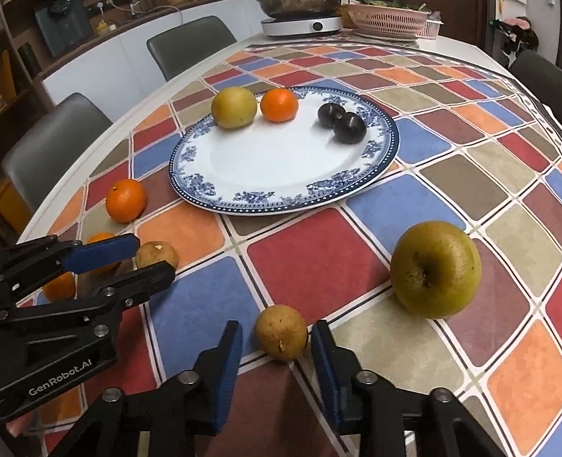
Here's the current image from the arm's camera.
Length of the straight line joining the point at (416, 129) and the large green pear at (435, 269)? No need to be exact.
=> 194 mm
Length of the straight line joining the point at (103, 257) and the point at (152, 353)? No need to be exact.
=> 71 mm
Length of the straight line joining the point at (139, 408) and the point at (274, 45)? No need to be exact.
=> 748 mm
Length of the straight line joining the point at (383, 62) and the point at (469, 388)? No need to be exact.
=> 505 mm
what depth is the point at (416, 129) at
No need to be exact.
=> 235 mm
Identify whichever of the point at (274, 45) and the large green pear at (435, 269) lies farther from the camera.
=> the point at (274, 45)
